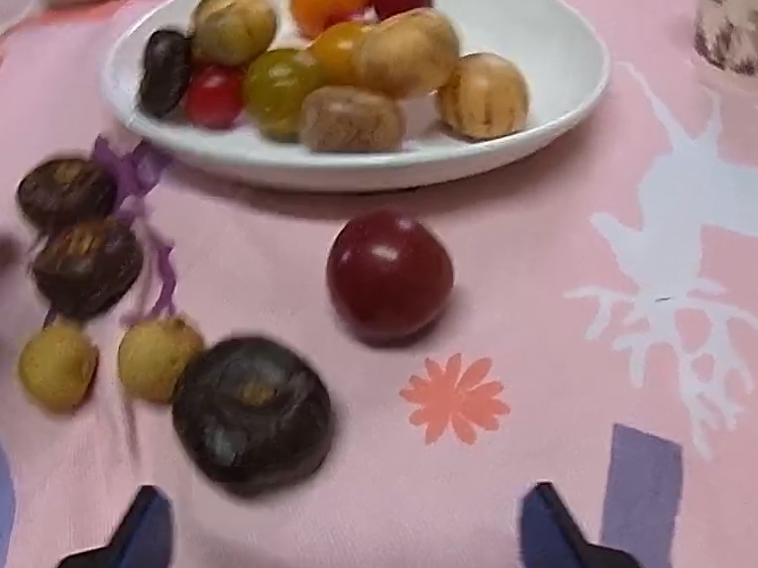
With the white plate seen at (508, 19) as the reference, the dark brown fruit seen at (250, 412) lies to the left in the picture.
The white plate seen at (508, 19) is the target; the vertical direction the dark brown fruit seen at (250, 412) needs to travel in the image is up.
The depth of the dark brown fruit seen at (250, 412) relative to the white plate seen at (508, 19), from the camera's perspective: closer.
